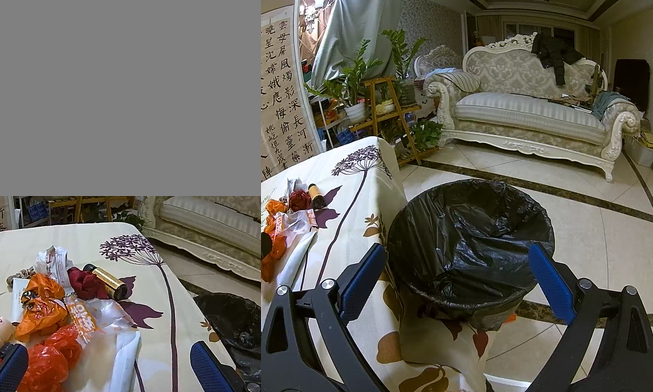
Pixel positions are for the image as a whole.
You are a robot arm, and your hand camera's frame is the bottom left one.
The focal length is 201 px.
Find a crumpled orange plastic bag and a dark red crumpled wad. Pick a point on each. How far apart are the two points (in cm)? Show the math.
Crumpled orange plastic bag: at (47, 372), depth ≈ 12.9 cm
Dark red crumpled wad: at (86, 282), depth ≈ 22.4 cm
Gap in the image plane ≈ 6.8 cm
Depth gap = 22.4 − 12.9 = 9.5 cm
Total distance = √(gap in the image plane² + depth gap²) = √(6.8² + 9.5²) = 11.7 cm
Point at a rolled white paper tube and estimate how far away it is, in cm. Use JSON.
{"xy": [123, 378], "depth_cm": 15.8}
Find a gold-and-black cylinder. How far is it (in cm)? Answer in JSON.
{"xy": [109, 281], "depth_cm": 24.9}
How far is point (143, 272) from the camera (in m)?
0.303
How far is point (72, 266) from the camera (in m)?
0.294
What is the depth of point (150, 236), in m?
1.657
